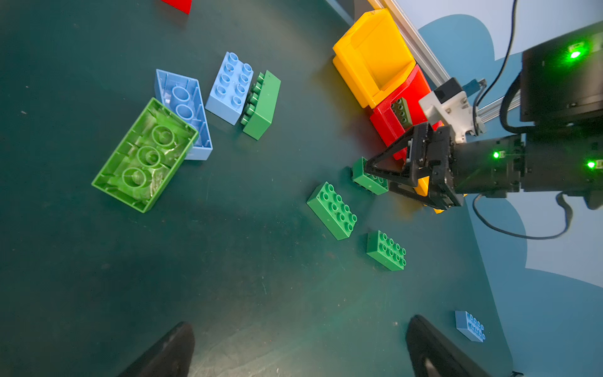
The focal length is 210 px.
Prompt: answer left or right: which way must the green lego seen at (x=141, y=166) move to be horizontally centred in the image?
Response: right

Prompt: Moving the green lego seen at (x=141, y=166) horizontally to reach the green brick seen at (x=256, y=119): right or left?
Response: right

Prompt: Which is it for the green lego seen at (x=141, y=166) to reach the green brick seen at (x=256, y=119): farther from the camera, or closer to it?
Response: farther

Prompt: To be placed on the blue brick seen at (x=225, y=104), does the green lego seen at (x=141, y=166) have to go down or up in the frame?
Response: up

